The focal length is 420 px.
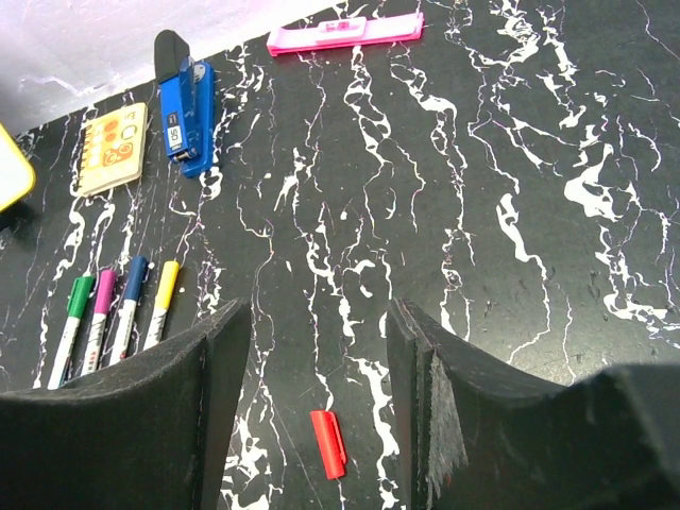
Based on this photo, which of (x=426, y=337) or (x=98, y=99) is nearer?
(x=426, y=337)

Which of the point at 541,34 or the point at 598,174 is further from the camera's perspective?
the point at 541,34

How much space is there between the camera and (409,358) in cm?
10.7

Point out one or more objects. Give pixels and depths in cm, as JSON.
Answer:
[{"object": "red cap", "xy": [329, 443], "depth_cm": 26.2}]

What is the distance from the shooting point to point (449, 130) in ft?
1.09

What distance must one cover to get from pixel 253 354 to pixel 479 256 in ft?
0.59

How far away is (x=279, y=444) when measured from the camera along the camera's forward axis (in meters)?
0.28

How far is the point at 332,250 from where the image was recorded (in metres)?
0.33

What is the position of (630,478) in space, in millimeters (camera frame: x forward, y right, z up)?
(35, 24, -18)

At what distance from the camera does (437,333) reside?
0.11 metres

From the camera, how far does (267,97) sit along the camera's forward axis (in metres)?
0.42

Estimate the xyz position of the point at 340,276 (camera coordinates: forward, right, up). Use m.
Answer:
(0.315, 0.000, -0.013)

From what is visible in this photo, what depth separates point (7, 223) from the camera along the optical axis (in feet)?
1.59

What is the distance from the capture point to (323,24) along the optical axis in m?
0.41

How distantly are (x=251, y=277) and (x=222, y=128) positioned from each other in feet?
0.58

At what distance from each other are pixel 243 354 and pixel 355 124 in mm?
280

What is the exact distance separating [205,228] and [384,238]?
16.8cm
